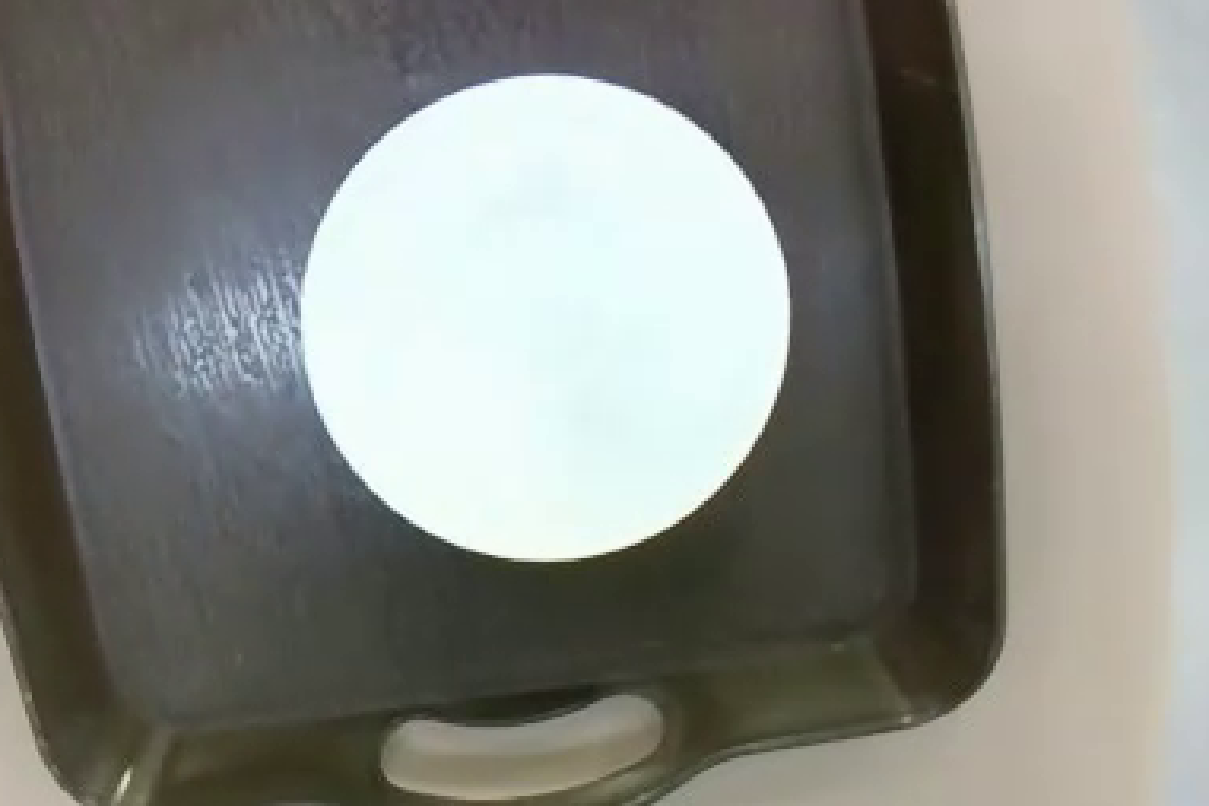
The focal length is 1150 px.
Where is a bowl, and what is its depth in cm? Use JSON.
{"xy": [544, 318], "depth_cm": 25.9}
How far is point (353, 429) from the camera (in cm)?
26.5
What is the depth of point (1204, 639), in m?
1.269
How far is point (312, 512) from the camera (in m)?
0.329
